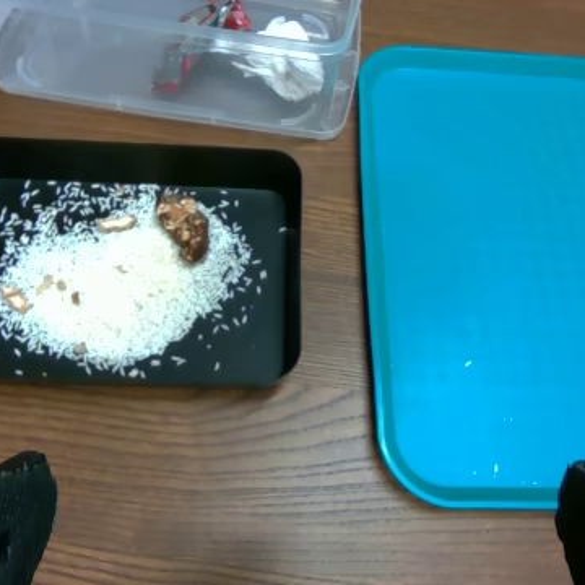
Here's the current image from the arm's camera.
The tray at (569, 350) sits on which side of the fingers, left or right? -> right
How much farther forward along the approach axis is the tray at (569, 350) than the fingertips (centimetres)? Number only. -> 27.1
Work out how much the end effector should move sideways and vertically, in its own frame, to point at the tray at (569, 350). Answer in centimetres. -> right by 19.8, then down by 14.2
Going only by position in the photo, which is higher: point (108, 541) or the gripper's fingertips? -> the gripper's fingertips
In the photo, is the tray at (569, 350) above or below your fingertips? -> above
